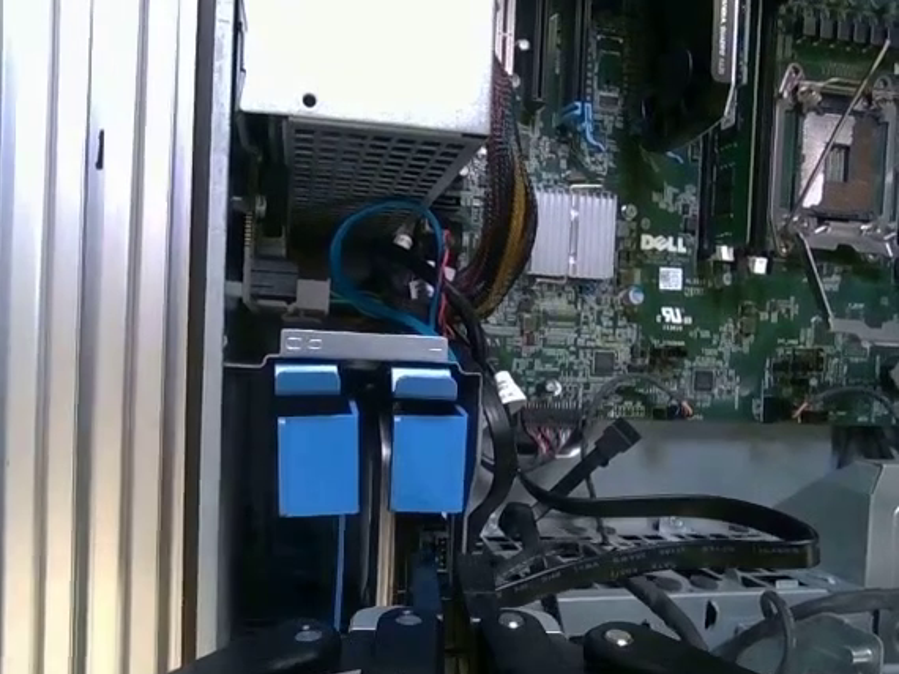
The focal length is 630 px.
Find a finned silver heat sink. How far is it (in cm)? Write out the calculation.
Pixel: (571, 235)
Edge pixels: (570, 279), (576, 192)
Size in the image = sqrt((576 - 570)^2 + (279 - 192)^2) = 87 px
Physical size ≈ 4.2 cm
Distance from the camera = focal length * physical size / size in the image = 630 * 4.2 / 87 = 30.4 cm
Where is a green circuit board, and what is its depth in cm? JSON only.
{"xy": [678, 237], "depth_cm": 32.2}
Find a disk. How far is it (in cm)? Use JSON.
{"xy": [426, 444], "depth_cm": 16.6}
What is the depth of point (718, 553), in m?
0.178
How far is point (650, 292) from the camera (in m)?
0.322
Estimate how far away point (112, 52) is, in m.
0.295
